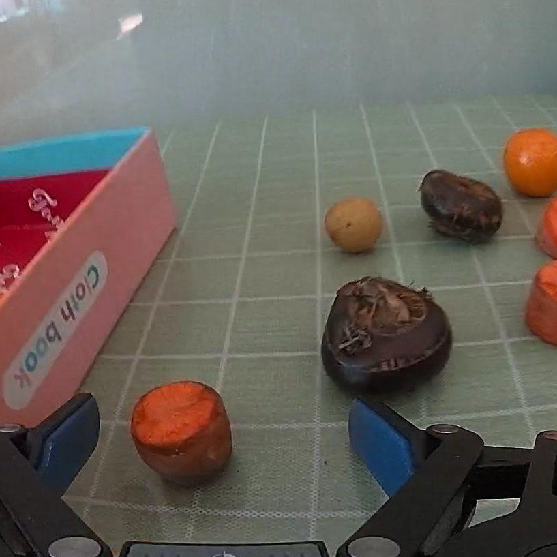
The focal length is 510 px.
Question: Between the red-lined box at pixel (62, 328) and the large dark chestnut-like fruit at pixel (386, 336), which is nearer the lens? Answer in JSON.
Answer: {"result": "large dark chestnut-like fruit"}

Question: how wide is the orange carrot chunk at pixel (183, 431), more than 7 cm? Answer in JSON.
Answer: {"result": false}

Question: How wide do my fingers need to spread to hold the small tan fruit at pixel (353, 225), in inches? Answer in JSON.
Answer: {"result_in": 1.1}

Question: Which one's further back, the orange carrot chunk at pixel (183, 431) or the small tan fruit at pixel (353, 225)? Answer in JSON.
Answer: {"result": "small tan fruit"}

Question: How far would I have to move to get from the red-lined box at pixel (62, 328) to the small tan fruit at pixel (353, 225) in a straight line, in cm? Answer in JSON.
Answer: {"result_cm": 13.5}

